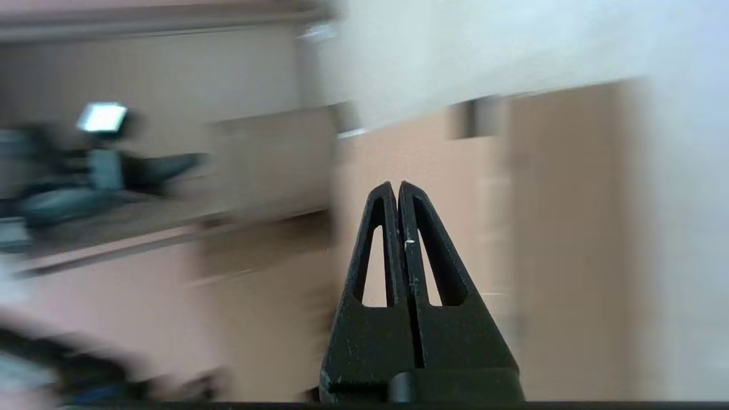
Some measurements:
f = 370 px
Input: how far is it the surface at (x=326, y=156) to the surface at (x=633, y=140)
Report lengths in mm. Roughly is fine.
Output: 649
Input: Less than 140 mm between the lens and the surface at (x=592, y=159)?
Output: No.
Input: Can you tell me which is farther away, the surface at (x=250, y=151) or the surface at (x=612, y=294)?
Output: surface at (x=250, y=151)
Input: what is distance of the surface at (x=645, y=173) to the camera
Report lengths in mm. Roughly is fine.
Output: 297
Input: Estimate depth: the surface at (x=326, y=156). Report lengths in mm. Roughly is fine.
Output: 861
